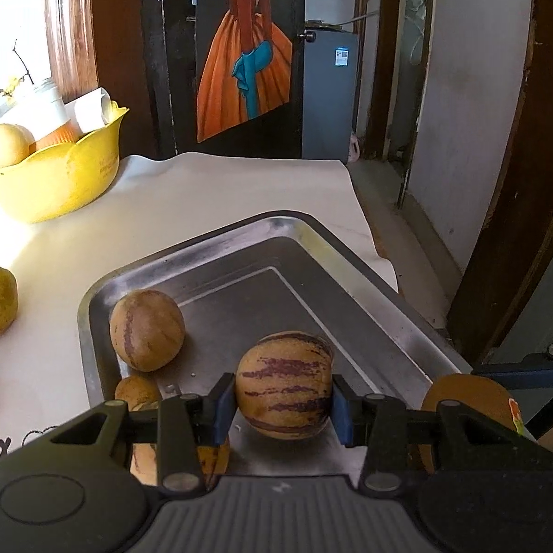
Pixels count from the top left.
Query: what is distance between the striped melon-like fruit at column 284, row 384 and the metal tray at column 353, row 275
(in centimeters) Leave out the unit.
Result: 12.8
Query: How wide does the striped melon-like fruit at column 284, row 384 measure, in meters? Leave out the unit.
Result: 0.040
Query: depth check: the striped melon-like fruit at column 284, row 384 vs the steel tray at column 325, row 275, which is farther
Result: steel tray
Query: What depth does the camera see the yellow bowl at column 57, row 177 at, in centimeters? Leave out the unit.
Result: 28.7
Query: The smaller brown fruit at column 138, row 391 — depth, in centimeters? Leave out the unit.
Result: 16.5
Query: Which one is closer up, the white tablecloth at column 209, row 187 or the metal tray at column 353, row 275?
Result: metal tray
